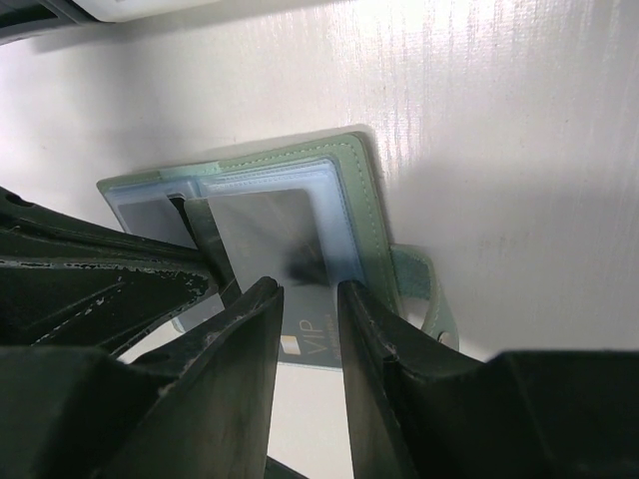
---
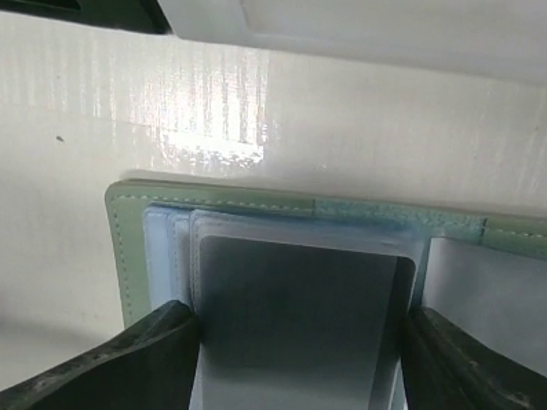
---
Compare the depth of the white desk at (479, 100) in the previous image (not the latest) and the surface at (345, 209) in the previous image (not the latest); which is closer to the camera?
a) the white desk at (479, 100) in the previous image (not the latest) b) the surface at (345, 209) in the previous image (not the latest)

a) the white desk at (479, 100) in the previous image (not the latest)

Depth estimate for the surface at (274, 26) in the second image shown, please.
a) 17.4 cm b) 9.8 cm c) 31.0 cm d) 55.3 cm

b) 9.8 cm

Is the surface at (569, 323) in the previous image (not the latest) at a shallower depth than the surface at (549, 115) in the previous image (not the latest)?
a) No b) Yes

a) No

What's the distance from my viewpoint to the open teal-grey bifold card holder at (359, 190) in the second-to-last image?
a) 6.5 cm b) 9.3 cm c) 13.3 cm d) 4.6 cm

c) 13.3 cm

